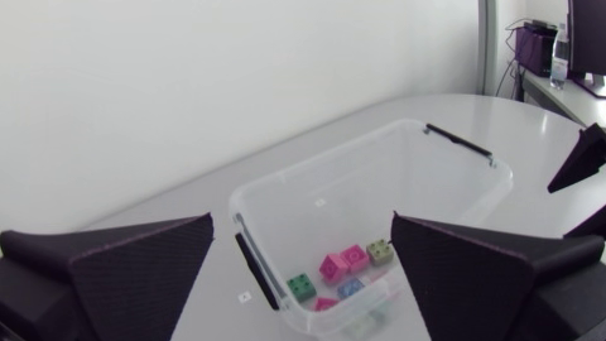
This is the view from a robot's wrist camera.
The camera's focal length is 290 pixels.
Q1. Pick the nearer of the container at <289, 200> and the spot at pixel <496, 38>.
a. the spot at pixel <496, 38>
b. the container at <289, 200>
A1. b

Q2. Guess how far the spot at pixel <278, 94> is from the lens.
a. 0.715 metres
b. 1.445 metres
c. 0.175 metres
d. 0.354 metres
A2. a

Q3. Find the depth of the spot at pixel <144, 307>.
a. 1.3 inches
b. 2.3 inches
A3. b

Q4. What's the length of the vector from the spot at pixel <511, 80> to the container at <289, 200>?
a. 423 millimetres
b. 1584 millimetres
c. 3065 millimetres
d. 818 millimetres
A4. b

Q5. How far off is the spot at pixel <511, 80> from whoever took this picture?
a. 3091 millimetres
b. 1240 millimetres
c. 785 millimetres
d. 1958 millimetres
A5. b

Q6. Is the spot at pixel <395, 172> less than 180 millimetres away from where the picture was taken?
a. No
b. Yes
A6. a

